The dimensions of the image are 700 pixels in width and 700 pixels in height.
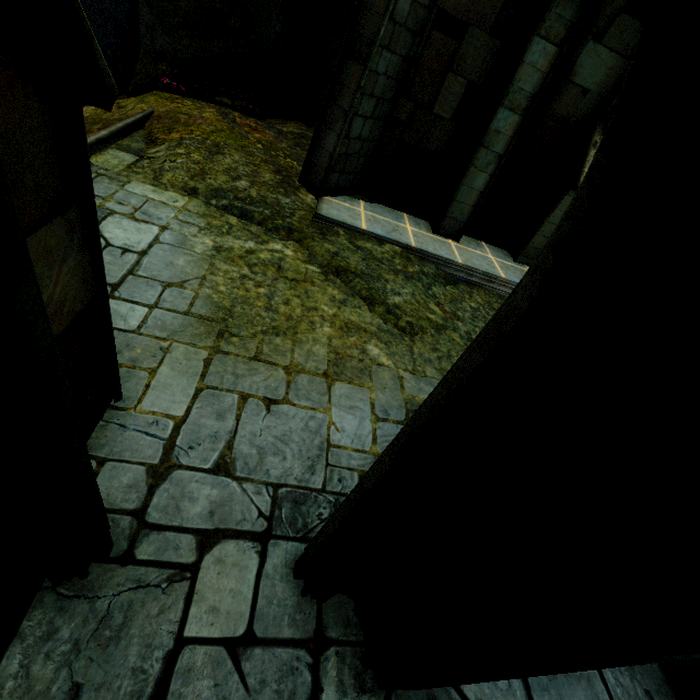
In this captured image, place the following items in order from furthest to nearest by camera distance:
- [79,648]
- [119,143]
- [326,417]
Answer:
[119,143] → [326,417] → [79,648]

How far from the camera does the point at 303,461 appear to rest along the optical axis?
11.2ft

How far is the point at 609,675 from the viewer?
9.87 ft

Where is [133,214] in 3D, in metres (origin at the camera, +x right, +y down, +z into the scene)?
(-3.21, -2.01, 5.21)

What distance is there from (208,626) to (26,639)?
996 millimetres

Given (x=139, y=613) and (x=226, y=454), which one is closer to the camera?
(x=139, y=613)

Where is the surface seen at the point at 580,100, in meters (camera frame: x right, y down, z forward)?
(4.67, -5.07, 7.09)

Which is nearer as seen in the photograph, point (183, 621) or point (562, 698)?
point (183, 621)

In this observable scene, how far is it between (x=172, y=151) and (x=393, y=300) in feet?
16.9

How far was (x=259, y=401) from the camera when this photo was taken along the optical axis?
371 cm

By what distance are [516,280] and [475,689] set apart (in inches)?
288

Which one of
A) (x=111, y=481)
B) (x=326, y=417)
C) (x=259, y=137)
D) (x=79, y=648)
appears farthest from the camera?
(x=259, y=137)

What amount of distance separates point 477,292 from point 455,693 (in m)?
6.49

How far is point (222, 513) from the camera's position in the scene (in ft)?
9.33

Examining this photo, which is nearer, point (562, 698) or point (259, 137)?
point (562, 698)

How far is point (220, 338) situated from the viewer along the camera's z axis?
13.5 feet

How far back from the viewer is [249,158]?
24.5 feet

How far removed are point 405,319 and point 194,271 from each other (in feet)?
10.5

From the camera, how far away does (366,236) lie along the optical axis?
7.05 m

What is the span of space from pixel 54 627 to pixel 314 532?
1727mm

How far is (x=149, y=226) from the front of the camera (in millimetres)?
5141

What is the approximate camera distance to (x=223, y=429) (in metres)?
3.35

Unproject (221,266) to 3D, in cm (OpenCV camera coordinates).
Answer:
(-187, -121, 508)
